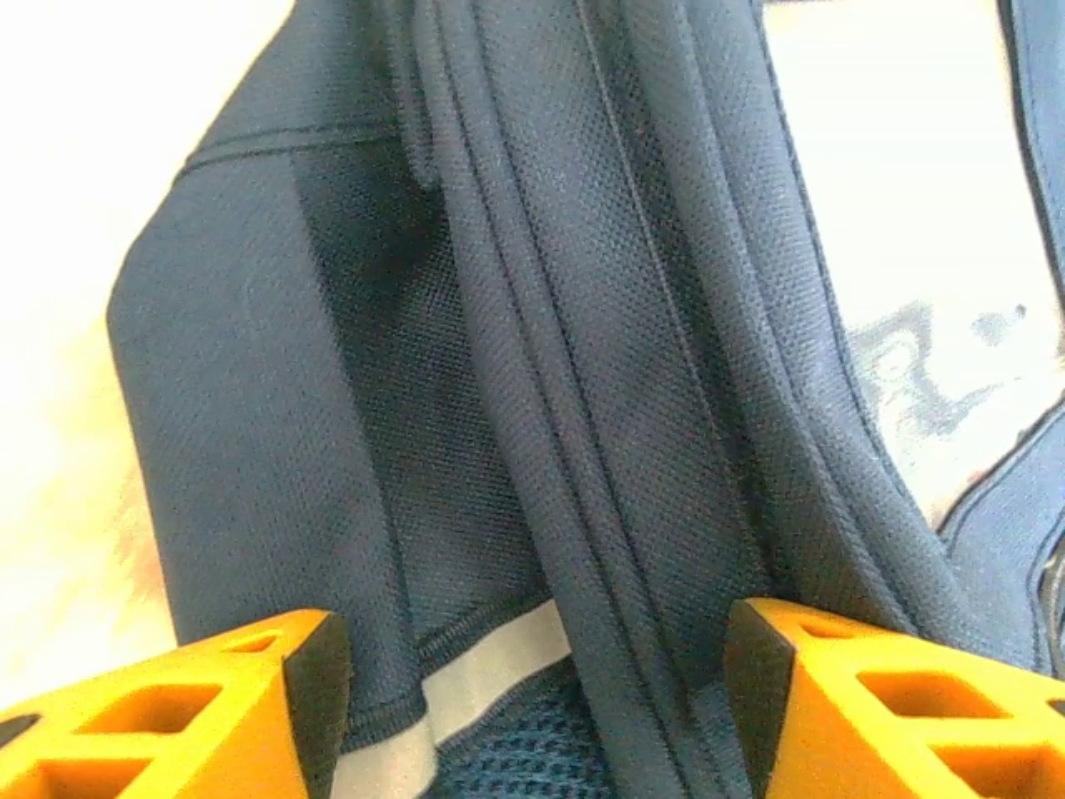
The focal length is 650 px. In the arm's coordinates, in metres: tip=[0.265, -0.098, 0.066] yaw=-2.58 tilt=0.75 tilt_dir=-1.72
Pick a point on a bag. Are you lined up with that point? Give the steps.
Bag: at (496, 378)
Spot straight below the gripper: (446, 592)
Offset right in the image ≈ -0.007 m (measured in the arm's xy plane; from this camera angle, the point appears right of the landing spot)
Offset up in the image ≈ 0.035 m
Image right, in the arm's axes = (cos(yaw), sin(yaw)) = (cos(-2.58), sin(-2.58)) = (-0.846, -0.533)
Image up, in the arm's axes = (-sin(yaw), cos(yaw)) = (0.533, -0.846)
Move = offset right * image right + offset up * image up = -0.007 * (-0.846, -0.533) + 0.035 * (0.533, -0.846) = (0.025, -0.026) m
Goal = tip + move = (0.265, -0.098) + (0.025, -0.026) = (0.290, -0.124) m
Distance to move = sqrt(0.025^2 + (-0.026)^2) = 0.036 m
Lined up (within 0.02 m)? 0.036 >= 0.02, so no
